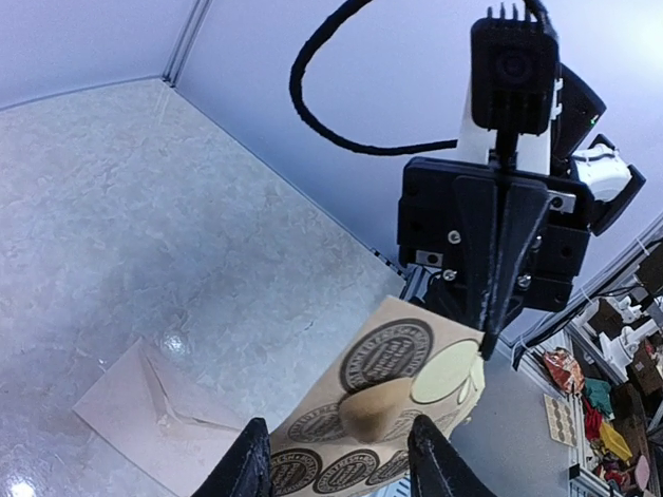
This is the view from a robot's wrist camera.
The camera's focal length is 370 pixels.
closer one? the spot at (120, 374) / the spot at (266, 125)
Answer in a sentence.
The spot at (120, 374) sits closer.
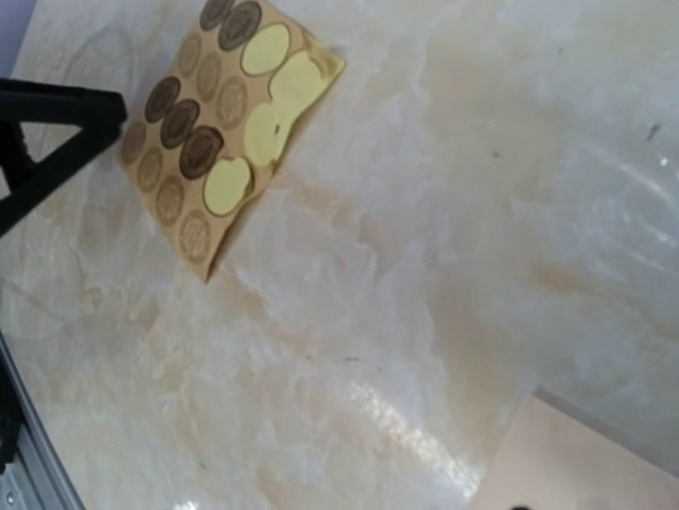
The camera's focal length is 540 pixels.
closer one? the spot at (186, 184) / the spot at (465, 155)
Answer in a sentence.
The spot at (465, 155) sits closer.
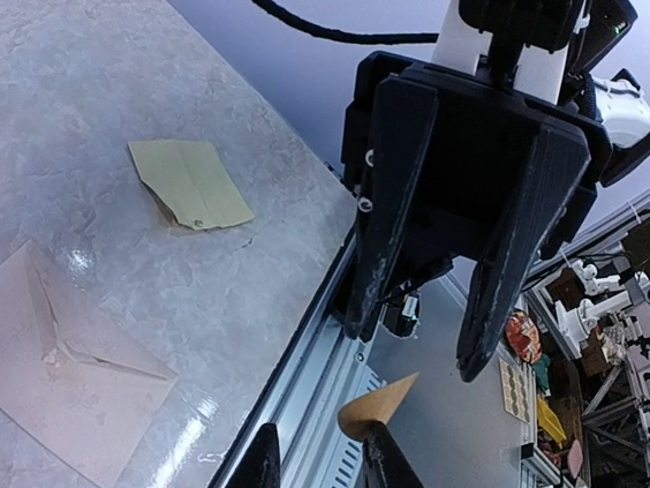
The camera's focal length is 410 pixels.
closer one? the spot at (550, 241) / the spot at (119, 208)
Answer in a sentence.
The spot at (550, 241) sits closer.
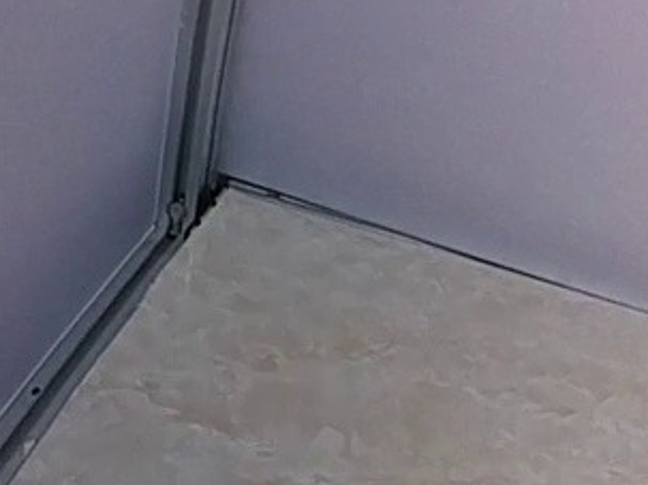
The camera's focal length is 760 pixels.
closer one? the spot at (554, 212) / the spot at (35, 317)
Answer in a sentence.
The spot at (35, 317) sits closer.
